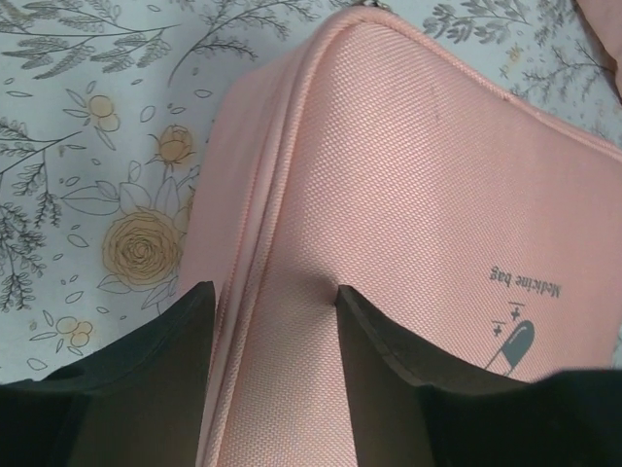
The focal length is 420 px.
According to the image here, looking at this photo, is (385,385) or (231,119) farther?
(231,119)

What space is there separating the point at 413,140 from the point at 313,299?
0.218ft

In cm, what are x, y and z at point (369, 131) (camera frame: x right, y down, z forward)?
(1.9, -3.4, 14.2)

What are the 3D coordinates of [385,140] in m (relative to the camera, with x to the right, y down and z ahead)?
(0.025, -0.032, 0.146)

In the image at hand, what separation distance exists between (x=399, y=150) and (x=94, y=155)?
14.1 centimetres

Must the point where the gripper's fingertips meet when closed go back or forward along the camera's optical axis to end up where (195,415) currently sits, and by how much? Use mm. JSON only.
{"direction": "back", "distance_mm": 25}

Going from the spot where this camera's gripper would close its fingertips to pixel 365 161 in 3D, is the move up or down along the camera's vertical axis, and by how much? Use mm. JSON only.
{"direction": "up", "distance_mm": 45}

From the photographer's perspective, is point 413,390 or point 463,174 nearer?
point 413,390

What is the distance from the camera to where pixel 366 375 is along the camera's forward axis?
0.107 meters

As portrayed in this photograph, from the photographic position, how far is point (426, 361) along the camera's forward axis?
8.2cm

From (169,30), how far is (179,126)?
4.6cm

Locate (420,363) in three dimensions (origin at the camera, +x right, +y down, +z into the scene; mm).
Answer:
(20, 24, 80)

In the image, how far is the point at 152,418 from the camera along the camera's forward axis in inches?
3.21

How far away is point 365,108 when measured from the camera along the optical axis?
0.140 metres

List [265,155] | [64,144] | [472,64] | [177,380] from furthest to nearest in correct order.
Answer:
[472,64] → [64,144] → [265,155] → [177,380]

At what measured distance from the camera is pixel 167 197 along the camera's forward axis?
21.1 cm

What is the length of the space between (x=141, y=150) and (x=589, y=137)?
0.716 feet

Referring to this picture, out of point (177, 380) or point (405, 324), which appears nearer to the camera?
point (177, 380)

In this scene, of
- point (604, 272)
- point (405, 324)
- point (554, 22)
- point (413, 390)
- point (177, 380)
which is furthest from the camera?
point (554, 22)

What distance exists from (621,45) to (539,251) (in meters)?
0.292

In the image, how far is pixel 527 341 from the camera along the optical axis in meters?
0.204

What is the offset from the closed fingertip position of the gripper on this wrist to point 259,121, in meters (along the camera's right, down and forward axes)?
(-0.006, -0.060, 0.001)

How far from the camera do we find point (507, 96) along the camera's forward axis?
0.580ft

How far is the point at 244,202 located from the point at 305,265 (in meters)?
0.029

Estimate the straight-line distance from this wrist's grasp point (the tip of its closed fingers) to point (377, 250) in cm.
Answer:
3.9

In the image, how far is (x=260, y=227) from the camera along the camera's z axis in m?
0.132

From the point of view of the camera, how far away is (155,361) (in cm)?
8.2
